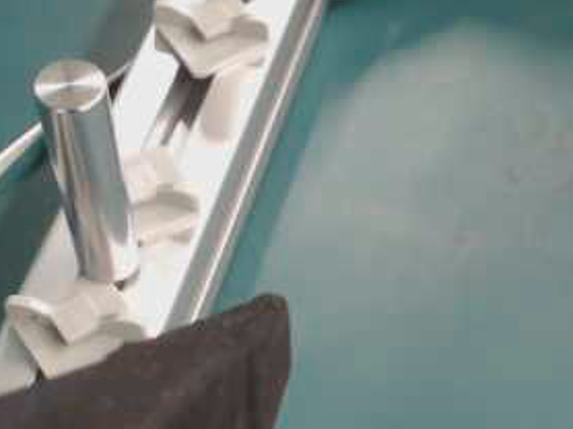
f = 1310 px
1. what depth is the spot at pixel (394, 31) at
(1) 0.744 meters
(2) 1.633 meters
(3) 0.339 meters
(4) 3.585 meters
(3)
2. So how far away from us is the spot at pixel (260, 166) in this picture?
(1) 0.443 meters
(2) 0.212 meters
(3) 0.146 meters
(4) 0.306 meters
(4)
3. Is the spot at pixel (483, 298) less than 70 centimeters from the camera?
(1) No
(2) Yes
(2)
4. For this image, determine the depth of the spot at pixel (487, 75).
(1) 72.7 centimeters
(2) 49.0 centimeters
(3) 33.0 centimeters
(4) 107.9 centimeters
(3)
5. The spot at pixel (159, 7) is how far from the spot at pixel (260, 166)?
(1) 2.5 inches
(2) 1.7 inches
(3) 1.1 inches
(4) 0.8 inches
(2)
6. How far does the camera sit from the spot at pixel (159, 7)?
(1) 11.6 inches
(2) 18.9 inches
(1)
